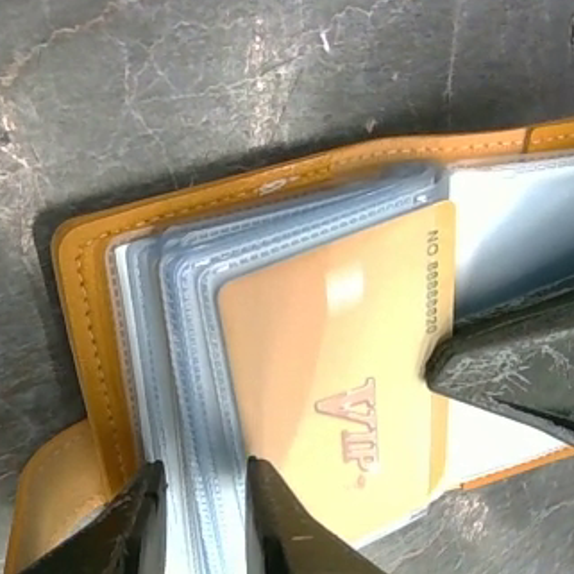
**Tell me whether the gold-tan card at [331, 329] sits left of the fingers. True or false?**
false

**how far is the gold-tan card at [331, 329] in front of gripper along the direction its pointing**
2.0 centimeters from the fingertips.

